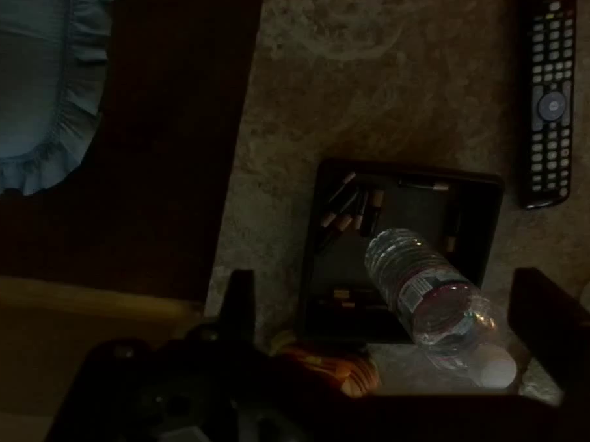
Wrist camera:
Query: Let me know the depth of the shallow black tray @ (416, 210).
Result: 18.3 inches
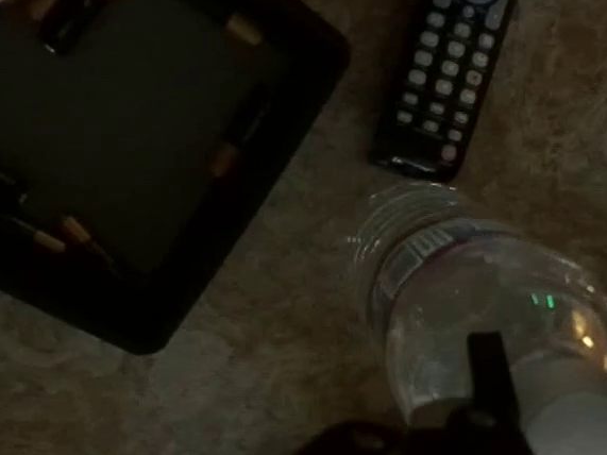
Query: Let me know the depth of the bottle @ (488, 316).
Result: 7.1 inches
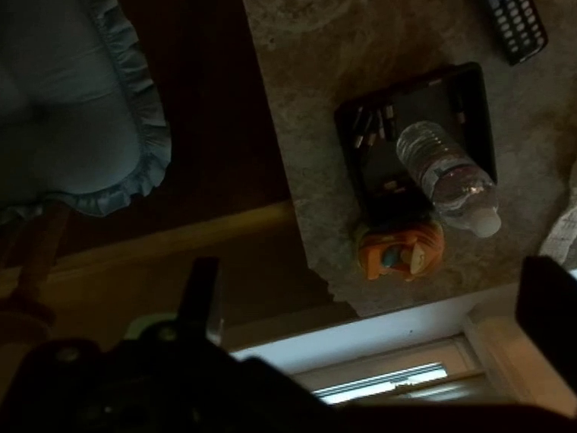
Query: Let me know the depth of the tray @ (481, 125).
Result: 26.5 inches
